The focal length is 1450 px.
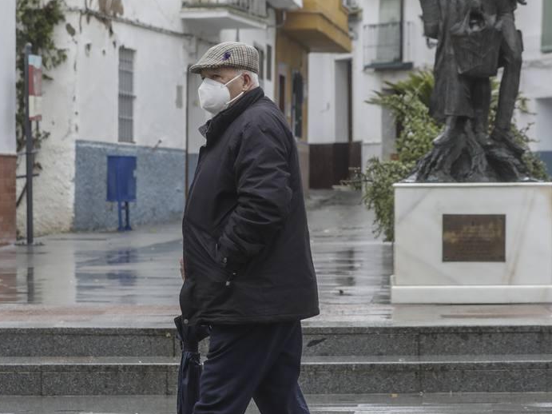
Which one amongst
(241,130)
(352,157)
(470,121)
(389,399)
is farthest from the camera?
(352,157)

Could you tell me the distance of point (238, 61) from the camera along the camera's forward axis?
558 cm

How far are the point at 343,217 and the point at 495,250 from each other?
1415 cm

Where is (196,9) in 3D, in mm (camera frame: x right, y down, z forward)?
(-1287, -3173, 23359)

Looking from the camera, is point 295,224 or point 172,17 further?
point 172,17

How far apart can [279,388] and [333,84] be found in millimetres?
39703

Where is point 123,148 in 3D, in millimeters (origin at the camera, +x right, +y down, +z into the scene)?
(-2230, -859, 21256)

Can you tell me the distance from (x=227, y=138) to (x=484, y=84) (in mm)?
5223

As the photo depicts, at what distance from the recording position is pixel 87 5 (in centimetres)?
1991

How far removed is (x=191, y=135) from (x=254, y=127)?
62.8 feet

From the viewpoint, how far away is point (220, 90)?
218 inches

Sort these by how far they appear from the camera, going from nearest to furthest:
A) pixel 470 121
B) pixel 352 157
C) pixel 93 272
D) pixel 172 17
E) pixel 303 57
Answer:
pixel 470 121
pixel 93 272
pixel 172 17
pixel 303 57
pixel 352 157

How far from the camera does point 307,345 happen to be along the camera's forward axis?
7.92 metres

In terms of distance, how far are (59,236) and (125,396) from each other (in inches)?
446

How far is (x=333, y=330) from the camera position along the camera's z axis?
7922mm

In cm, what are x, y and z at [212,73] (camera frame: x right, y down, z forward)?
(-25, -51, 558)

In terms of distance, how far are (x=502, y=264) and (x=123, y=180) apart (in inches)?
450

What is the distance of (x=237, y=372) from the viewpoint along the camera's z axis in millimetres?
5397

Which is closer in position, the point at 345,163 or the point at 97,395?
the point at 97,395

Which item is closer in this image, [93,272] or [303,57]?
[93,272]

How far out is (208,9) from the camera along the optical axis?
2335 centimetres

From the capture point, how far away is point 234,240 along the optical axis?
17.4 feet

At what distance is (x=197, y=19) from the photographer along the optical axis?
923 inches
